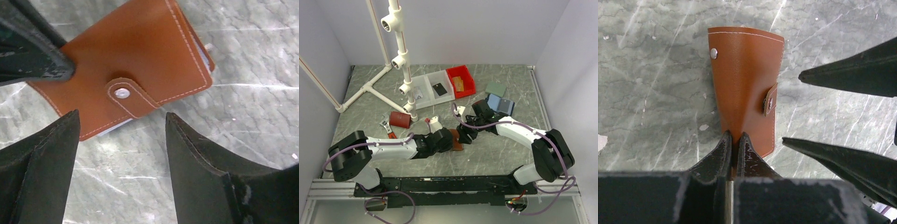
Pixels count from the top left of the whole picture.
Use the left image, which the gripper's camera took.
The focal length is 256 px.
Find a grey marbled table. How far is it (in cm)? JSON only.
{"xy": [288, 16], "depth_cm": 17.0}
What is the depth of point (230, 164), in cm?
7.3
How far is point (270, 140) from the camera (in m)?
0.182
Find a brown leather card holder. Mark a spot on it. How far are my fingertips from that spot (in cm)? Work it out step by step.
Where the fingertips would meet: at (121, 117), depth ~ 14.9 cm
Brown leather card holder: at (141, 57), depth ~ 14.8 cm
Forward = object depth - fingertip depth = 14.8 - 14.9 = -0.1 cm
Right of the fingertips ~ 1.2 cm
Down from the fingertips ~ -3.5 cm
Straight-line distance = sqrt(forward**2 + right**2 + down**2) = sqrt((-0.1)**2 + 1.2**2 + (-3.5)**2) = 3.7 cm
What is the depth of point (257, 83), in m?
0.179
